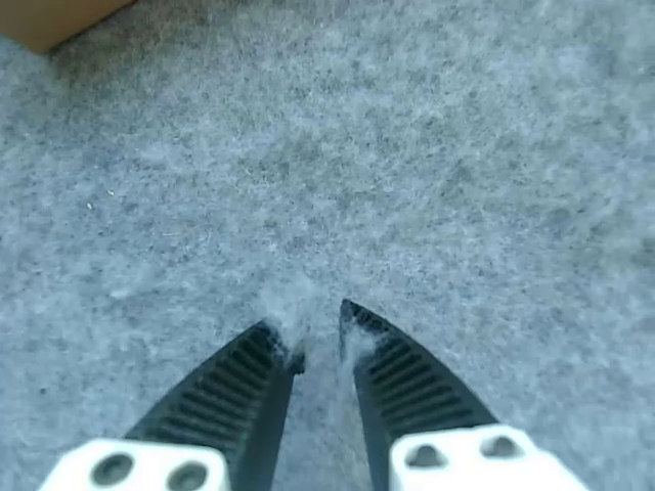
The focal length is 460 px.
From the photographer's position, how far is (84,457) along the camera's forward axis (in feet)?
0.24

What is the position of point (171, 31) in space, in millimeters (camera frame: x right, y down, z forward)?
(-50, -68, 148)

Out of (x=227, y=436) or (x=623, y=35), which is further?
(x=623, y=35)

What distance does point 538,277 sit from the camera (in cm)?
12.4

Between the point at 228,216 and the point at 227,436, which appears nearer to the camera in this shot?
the point at 227,436

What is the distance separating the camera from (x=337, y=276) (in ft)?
0.44

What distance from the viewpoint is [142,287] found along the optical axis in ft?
0.48

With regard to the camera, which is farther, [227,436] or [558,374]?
[558,374]

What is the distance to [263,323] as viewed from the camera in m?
0.12

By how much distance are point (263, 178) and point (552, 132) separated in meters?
0.08

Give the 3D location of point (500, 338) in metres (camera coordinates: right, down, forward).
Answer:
(0.047, 0.025, 0.125)

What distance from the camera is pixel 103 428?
146mm

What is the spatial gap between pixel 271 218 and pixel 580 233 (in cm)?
8.5

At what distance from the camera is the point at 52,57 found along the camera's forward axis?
157 millimetres

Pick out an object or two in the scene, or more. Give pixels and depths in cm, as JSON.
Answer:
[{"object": "cardboard box", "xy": [50, 20], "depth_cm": 14.6}]

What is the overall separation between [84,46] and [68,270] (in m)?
0.07

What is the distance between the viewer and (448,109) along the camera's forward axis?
13.1 cm

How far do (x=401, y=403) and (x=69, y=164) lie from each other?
0.428ft
